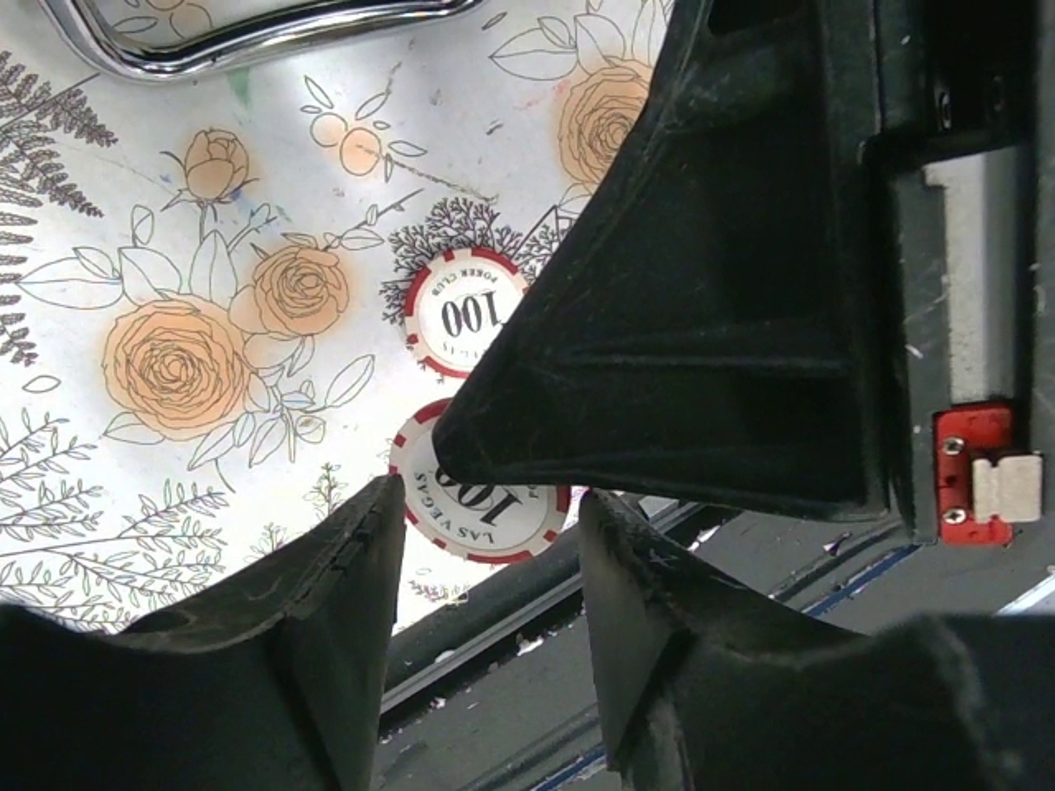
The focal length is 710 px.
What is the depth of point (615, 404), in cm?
12.2
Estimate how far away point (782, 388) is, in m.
0.108
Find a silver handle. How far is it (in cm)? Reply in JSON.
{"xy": [190, 56], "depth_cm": 17.9}
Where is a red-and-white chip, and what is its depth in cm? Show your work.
Location: (492, 523)
Endpoints: (396, 438), (546, 548)
Span in pixels = sqrt((546 - 396)^2 + (548 - 438)^2) = 186 px
True span ≈ 4.0 cm
Distance from the camera = focal length * true span / span in pixels = 710 * 4.0 / 186 = 15.3 cm
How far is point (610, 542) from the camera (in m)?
0.104
